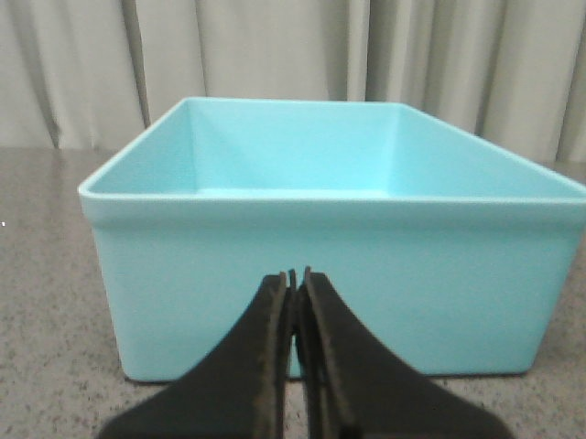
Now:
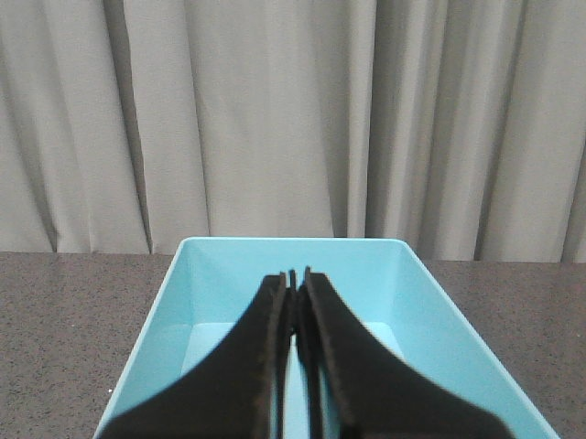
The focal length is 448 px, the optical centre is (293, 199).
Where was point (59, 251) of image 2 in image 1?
[60, 146]
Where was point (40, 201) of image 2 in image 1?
[40, 94]
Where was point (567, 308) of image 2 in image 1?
hidden
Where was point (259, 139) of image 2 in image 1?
[259, 27]
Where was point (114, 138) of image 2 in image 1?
[112, 23]
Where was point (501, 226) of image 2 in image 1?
[500, 123]
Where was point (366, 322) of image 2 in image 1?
[367, 190]
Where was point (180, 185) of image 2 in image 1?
[180, 75]
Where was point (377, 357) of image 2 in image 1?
on the gripper
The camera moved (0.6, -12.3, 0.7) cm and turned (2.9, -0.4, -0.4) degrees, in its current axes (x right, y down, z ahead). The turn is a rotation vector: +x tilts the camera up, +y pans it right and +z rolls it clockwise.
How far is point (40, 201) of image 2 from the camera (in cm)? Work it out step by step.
Same point in image 1: (40, 94)
Lens distortion: small
Without the rotation = (40, 94) rotated by (-2.9, 0.4, 0.4) degrees = (47, 116)
Parallax in y = 116 - 201 = -85 px
Pixels from centre = 116 - 199 = -83 px
Depth = (focal length * move down - pixels from centre * move ahead) / parallax = (448 * (-12.3) - (-83) * 0.7) / (-85) = (-5510.4 - (-58.1)) / (-85) = -5452.3 / (-85) = 64.1 cm
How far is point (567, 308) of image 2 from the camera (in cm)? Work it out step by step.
Same point in image 1: hidden, so can't triangulate
Estimated depth: about 56.5 cm
